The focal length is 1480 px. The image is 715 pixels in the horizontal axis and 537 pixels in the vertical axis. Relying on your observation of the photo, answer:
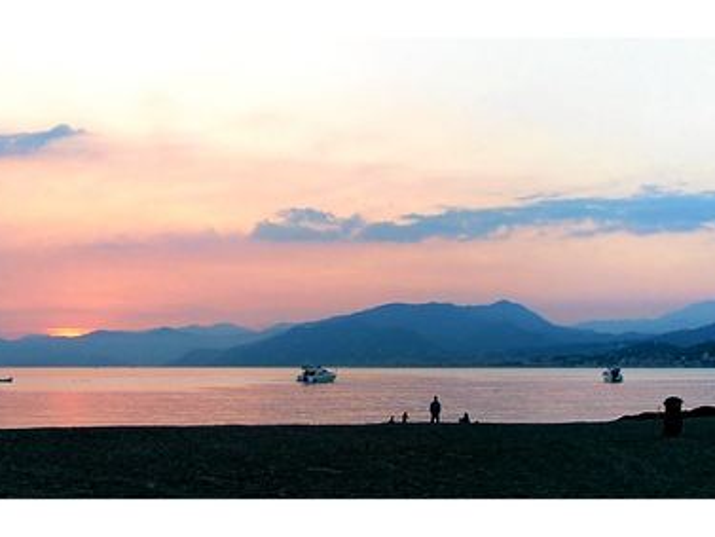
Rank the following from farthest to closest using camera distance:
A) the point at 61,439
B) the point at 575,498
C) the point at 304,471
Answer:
1. the point at 61,439
2. the point at 304,471
3. the point at 575,498

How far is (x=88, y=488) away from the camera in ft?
67.1

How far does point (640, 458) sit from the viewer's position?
24.0 metres

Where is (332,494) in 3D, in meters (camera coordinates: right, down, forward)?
(-0.33, 3.03, 19.84)

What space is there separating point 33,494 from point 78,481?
5.14 ft

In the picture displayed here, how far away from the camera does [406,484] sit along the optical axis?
67.7ft

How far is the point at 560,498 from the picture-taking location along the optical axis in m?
18.8

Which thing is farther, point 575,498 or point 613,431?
point 613,431

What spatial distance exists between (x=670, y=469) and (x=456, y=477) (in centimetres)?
333

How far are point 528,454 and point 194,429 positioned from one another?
7.90 m

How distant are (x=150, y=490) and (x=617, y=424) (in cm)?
1678

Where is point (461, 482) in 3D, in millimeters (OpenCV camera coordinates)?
(1478, 3035, 20882)

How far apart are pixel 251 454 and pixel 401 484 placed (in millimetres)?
4648

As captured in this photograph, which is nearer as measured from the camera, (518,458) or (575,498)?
(575,498)

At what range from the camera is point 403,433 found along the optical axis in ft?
95.2

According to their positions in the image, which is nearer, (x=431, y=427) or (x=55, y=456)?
(x=55, y=456)

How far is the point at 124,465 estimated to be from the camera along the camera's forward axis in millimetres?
23007

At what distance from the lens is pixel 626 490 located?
19.5 metres

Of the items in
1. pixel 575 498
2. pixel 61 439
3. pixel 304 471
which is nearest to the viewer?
pixel 575 498

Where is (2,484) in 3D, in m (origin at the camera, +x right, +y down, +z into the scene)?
(-4.91, 3.00, 20.66)

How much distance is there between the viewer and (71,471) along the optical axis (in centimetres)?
2233

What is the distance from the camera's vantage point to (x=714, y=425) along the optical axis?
106 feet

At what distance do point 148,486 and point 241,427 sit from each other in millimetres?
10098
